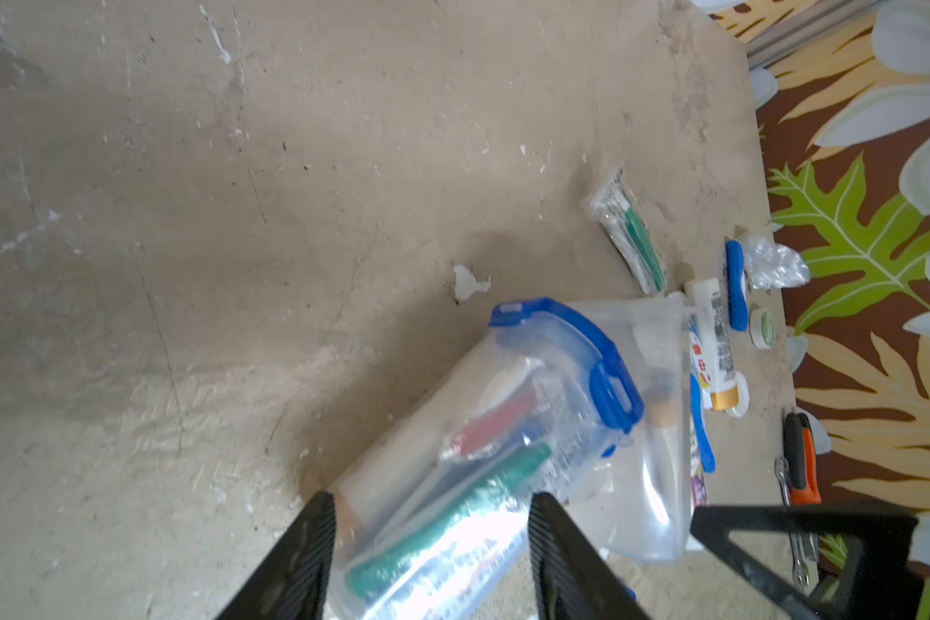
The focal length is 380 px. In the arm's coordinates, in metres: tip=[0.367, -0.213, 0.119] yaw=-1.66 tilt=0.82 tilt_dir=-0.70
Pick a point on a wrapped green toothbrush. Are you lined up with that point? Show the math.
Wrapped green toothbrush: at (631, 237)
Spot straight below the gripper: (324, 447)
Error right in the picture ≈ 0.234 m
Error up in the picture ≈ 0.134 m
Picture right, in the arm's axes = (cos(yaw), sin(yaw)) = (cos(-1.66), sin(-1.66)) = (-0.089, -0.996)
Picture up, in the arm's axes = (-sin(yaw), cos(yaw)) = (0.996, -0.089)
Move = error right * picture right + error up * picture up = 0.234 * (-0.089, -0.996) + 0.134 * (0.996, -0.089) = (0.113, -0.245) m
Goal = tip + move = (0.367, -0.213) + (0.113, -0.245) = (0.480, -0.458) m
Length of the move = sqrt(0.113^2 + (-0.245)^2) = 0.270 m
Lined up (within 0.02 m)? 0.270 >= 0.02, so no
